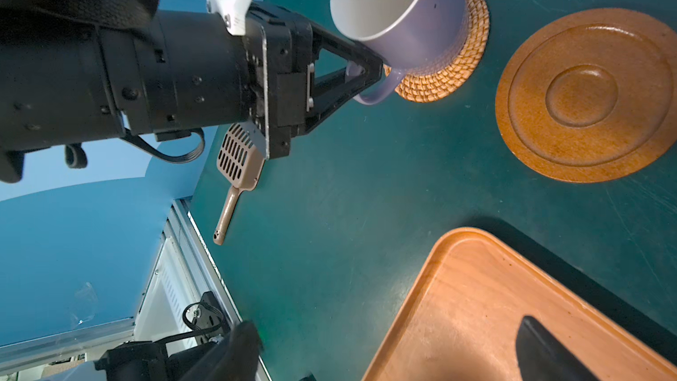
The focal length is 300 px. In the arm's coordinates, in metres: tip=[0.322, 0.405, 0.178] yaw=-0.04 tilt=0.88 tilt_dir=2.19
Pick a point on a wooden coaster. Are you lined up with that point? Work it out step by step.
Wooden coaster: at (596, 90)
Going straight down, the gripper lands at: (505, 272)
Error right in the picture: about 0.068 m
Error up in the picture: about 0.113 m
Picture right, in the arm's axes = (cos(yaw), sin(yaw)) = (cos(-0.04), sin(-0.04)) = (0.999, -0.040)
Picture up, in the arm's axes = (-sin(yaw), cos(yaw)) = (0.040, 0.999)
Move = error right * picture right + error up * picture up = 0.068 * (0.999, -0.040) + 0.113 * (0.040, 0.999) = (0.072, 0.110) m
Goal = tip + move = (0.322, 0.405) + (0.072, 0.110) = (0.394, 0.515) m
Distance to move = sqrt(0.072^2 + 0.110^2) = 0.131 m
Lined up (within 0.02 m)? 0.131 >= 0.02, so no
